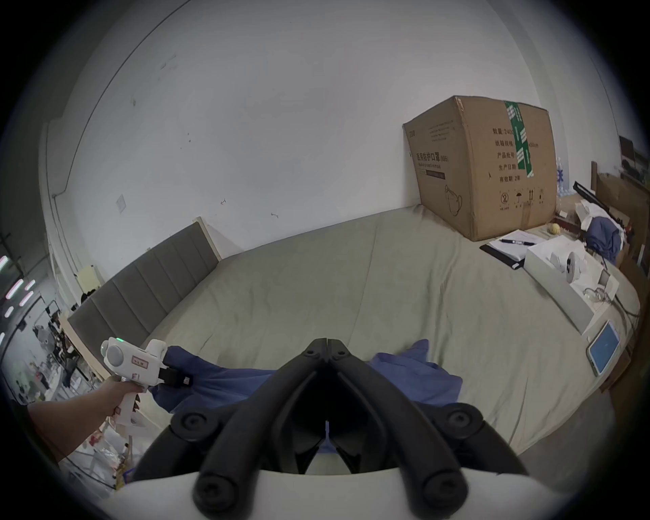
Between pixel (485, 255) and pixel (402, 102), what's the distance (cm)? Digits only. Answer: 95.3
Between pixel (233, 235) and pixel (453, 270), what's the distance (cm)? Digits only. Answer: 135.0
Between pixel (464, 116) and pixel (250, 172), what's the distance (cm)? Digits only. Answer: 115.4
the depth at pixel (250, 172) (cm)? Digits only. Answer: 109.0
